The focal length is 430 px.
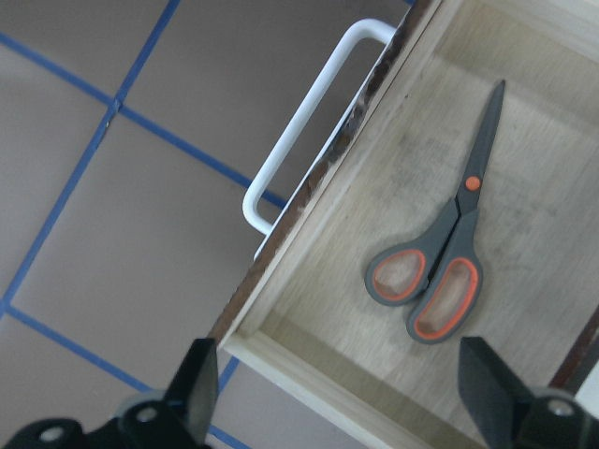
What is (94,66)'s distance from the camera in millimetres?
460

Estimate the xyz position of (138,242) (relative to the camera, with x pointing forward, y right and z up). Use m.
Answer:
(0.455, -0.174, -0.020)

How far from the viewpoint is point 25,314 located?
0.456 m

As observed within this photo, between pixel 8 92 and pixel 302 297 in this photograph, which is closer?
pixel 302 297

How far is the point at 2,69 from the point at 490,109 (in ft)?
1.608

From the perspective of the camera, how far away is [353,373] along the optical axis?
319mm

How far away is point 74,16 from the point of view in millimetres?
462

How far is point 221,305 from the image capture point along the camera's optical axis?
452 mm

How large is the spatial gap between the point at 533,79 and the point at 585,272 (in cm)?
14.5

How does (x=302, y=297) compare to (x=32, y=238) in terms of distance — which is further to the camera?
(x=32, y=238)

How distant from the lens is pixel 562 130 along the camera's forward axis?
31.4 cm

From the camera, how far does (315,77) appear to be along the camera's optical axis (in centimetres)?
45.4

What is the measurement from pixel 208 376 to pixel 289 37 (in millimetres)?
402

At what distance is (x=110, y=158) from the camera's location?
1.500ft

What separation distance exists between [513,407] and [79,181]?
46.2cm

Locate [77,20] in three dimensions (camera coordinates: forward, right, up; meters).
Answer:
(0.462, -0.242, 0.218)

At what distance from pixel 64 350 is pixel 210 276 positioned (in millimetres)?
174

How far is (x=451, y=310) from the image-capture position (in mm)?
312

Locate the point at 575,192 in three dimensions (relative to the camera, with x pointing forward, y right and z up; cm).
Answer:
(31.2, 19.6, 2.3)

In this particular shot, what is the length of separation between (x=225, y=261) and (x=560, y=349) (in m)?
0.306

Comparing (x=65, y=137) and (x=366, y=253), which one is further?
(x=65, y=137)
